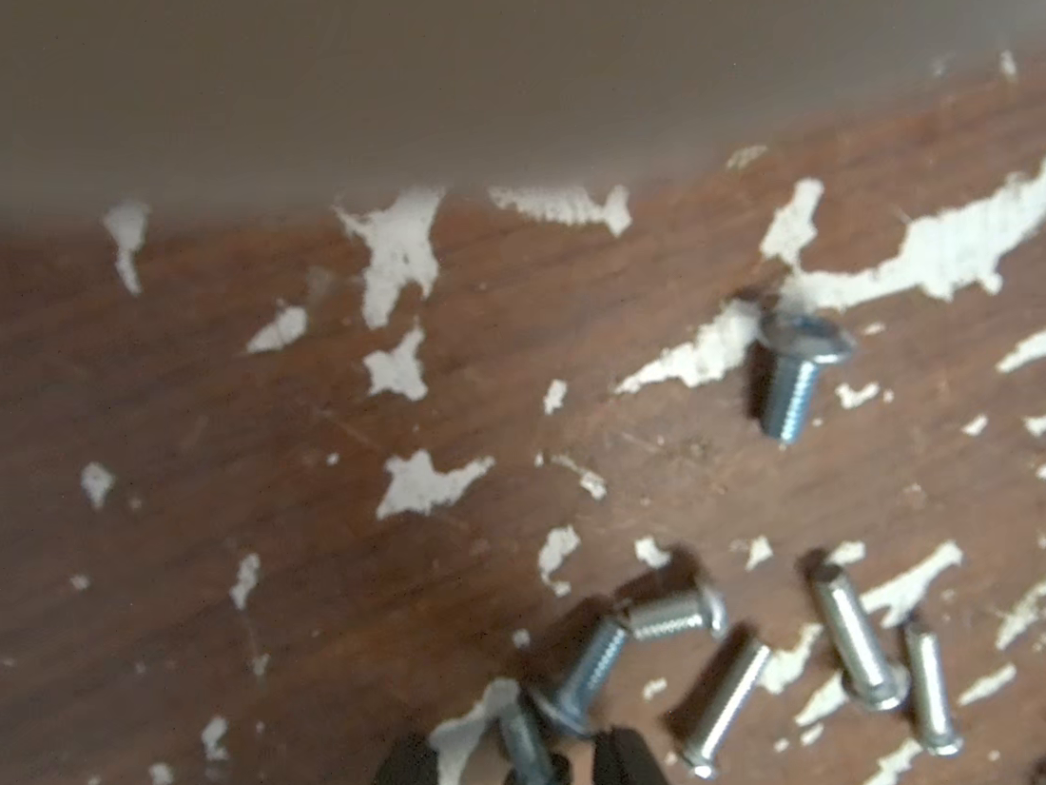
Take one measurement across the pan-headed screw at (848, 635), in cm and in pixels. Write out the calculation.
Real size ~ 2.3 cm
Opposite edges: (811, 573), (892, 708)
Size in the image = sqrt((892 - 811)**2 + (708 - 573)**2) = 157 px
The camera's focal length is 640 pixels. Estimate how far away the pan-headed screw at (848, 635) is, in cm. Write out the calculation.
Depth = focal length * real size / size in the image = 640 * 2.3 / 157 = 9.4 cm
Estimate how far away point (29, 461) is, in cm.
7.5
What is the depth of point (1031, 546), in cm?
10.5
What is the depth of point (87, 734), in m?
0.087
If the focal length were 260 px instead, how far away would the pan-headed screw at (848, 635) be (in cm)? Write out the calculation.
Depth = focal length * real size / size in the image = 260 * 2.3 / 157 = 3.8 cm
